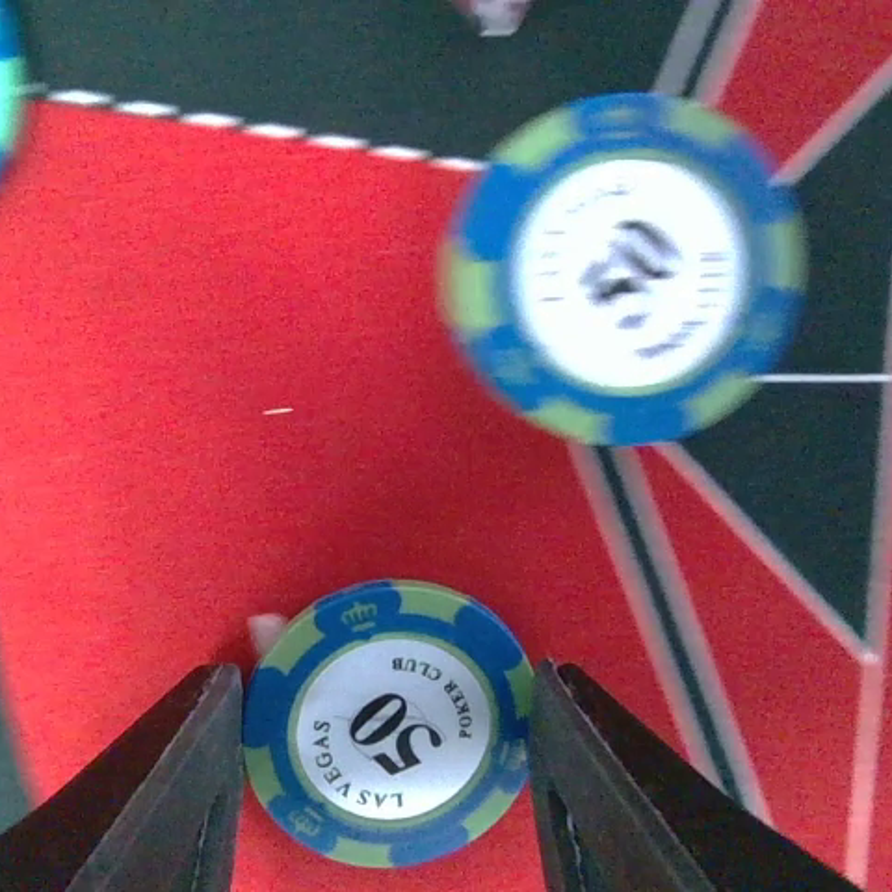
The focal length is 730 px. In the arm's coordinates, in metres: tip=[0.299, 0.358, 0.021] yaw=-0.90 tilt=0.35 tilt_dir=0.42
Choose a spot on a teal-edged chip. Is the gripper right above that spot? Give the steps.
Teal-edged chip: pixel (387, 705)
Spot straight below the gripper: (385, 707)
Offset right in the image ≈ 0.001 m
Offset up in the image ≈ 0.001 m
Image right, in the arm's axes = (cos(yaw), sin(yaw)) = (cos(-0.90), sin(-0.90)) = (0.622, -0.783)
Image up, in the arm's axes = (-sin(yaw), cos(yaw)) = (0.783, 0.622)
Move = offset right × image right + offset up × image up = 0.001 × (0.622, -0.783) + 0.001 × (0.783, 0.622) = (0.001, 0.000) m
Goal = tip + move = (0.299, 0.358) + (0.001, 0.000) = (0.300, 0.358) m
Length of the move = √(0.001² + 0.000²) = 0.001 m
Lined up (within 0.02 m)? 0.001 < 0.02, so yes
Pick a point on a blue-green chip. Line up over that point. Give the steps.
Blue-green chip: pixel (627, 242)
Spot straight below the gripper: (385, 707)
Offset right in the image ≈ 0.027 m
Offset up in the image ≈ 0.059 m
Image right, in the arm's axes = (cos(yaw), sin(yaw)) = (cos(-0.90), sin(-0.90)) = (0.622, -0.783)
Image up, in the arm's axes = (-sin(yaw), cos(yaw)) = (0.783, 0.622)
Move = offset right × image right + offset up × image up = 0.027 × (0.622, -0.783) + 0.059 × (0.783, 0.622) = (0.063, 0.016) m
Goal = tip + move = (0.299, 0.358) + (0.063, 0.016) = (0.362, 0.374) m
Length of the move = √(0.063² + 0.016²) = 0.065 m
Already lined up (within 0.02 m)? 0.065 ≥ 0.02, so no
